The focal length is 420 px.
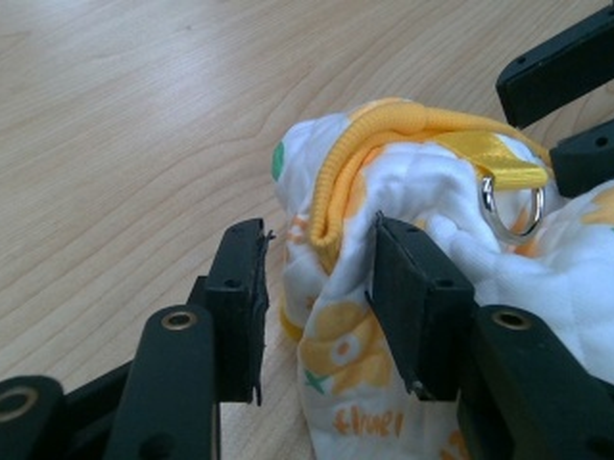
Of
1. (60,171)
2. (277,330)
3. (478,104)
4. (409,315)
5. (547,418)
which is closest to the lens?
(547,418)

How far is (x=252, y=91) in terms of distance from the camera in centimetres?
22.4

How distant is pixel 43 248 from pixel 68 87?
0.10 metres

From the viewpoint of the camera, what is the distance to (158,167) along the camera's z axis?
0.618ft

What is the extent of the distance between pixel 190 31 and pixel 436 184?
22.1 cm

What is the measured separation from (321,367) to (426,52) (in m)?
0.22

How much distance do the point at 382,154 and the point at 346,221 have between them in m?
0.02

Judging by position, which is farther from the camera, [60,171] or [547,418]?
[60,171]

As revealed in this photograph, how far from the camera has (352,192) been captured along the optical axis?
0.300 feet

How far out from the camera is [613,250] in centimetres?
8.1

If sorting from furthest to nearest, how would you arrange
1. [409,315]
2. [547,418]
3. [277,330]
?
[277,330]
[409,315]
[547,418]

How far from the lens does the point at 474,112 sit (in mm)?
230

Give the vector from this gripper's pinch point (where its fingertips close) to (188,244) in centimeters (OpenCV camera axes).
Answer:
(-5.1, -0.1, 5.5)

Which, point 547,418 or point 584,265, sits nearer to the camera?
point 547,418

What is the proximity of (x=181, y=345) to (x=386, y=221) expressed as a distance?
48 millimetres

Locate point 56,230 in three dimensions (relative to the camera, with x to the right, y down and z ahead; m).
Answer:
(-0.104, 0.000, 0.165)

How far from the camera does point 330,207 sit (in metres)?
0.09

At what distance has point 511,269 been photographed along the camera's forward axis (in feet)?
0.25

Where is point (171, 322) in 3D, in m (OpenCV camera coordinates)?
(-0.023, 0.016, 0.070)

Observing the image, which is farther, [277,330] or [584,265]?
[277,330]

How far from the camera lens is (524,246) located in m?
0.09

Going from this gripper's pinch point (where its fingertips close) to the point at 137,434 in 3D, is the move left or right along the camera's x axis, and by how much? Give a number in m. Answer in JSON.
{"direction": "left", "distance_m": 0.022}

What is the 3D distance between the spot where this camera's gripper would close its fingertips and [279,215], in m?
0.07

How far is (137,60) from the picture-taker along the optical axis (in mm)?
230

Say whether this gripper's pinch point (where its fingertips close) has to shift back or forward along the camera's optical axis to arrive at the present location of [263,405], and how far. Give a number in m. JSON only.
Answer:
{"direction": "forward", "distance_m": 0.025}

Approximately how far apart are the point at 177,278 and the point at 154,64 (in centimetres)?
13.9

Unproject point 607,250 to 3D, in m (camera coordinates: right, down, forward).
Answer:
(0.056, 0.004, 0.081)
